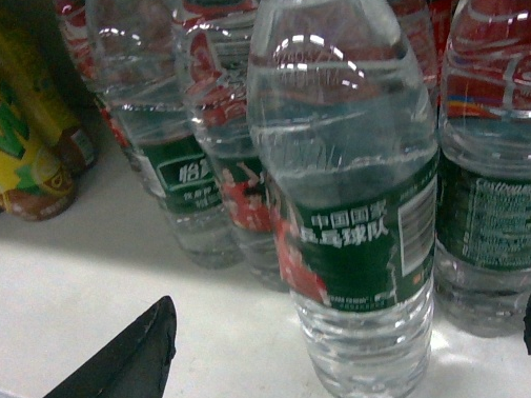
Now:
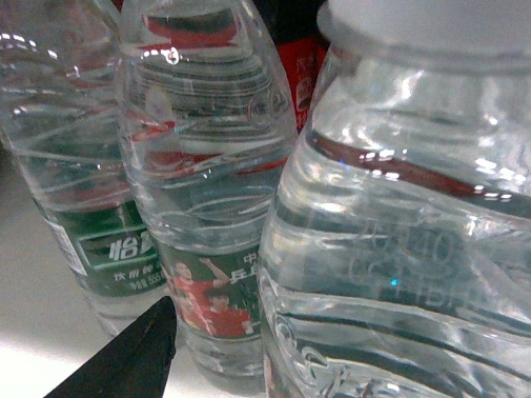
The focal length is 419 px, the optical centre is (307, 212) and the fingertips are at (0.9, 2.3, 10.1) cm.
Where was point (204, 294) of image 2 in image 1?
[243, 194]
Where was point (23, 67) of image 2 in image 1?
[117, 46]
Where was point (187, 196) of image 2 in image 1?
[223, 115]
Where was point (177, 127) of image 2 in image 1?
[217, 77]
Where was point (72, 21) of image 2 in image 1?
[144, 11]
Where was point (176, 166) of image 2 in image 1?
[214, 96]
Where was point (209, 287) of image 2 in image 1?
[246, 187]
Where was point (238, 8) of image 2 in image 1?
out of view
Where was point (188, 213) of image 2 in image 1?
[224, 126]
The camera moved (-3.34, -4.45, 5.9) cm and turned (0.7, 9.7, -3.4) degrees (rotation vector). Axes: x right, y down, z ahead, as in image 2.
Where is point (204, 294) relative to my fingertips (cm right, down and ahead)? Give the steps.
In image 1: (243, 194)
Lens distortion: small
Corrected for the turn = (243, 194) rotated by (-0.7, -9.7, 3.4) degrees = (169, 192)
Parallax in y = 192 - 294 = -102 px
Pixels from centre = 192 - 212 = -20 px
Depth = (focal length · move down - pixels from centre · move ahead) / parallax = (419 · (-4.45) - (-20) · 5.9) / (-102) = (-1864.55 - (-118)) / (-102) = -1746.55 / (-102) = 17.1 cm
Right of the camera = (x - centre x) · depth / focal length = (204 - 307) · 17.1 / 419 = -4.2 cm
Down from the camera = (y - centre y) · depth / focal length = (294 - 212) · 17.1 / 419 = 3.3 cm
From the fingertips = (right, down, depth) - fingertips = (-4.2, 3.3, 17.1) - (0.9, 2.3, 10.1) = (-5.1, 1.0, 7.0) cm
Between the fingers? no
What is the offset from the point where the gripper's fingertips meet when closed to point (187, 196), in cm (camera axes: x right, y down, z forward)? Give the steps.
In image 1: (223, 115)
Lens distortion: small
Corrected for the turn = (223, 115) rotated by (-0.7, -9.7, 3.4) degrees = (152, 109)
Parallax in y = 109 - 196 = -87 px
Pixels from centre = 109 - 212 = -103 px
Depth = (focal length · move down - pixels from centre · move ahead) / parallax = (419 · (-4.45) - (-103) · 5.9) / (-87) = (-1864.55 - (-607.7)) / (-87) = -1256.85 / (-87) = 14.4 cm
Right of the camera = (x - centre x) · depth / focal length = (187 - 307) · 14.4 / 419 = -4.1 cm
Down from the camera = (y - centre y) · depth / focal length = (196 - 212) · 14.4 / 419 = -0.5 cm
From the fingertips = (right, down, depth) - fingertips = (-4.1, -0.5, 14.4) - (0.9, 2.3, 10.1) = (-5.0, -2.8, 4.3) cm
Between the fingers? no
